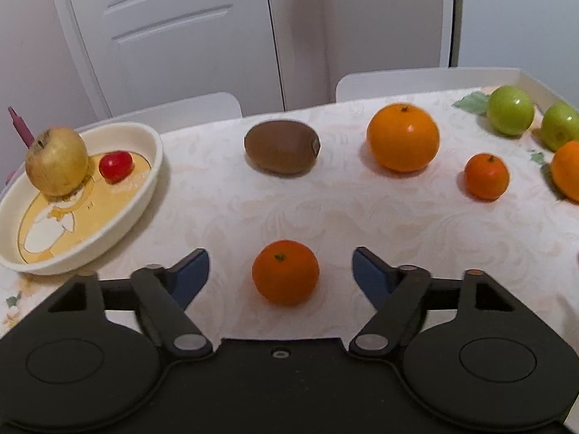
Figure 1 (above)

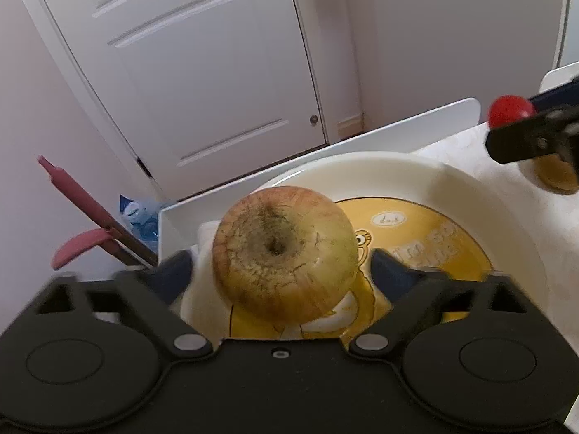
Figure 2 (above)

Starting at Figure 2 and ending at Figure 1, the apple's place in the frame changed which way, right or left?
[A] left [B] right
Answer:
[B] right
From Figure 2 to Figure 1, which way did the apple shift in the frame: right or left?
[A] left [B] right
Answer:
[B] right
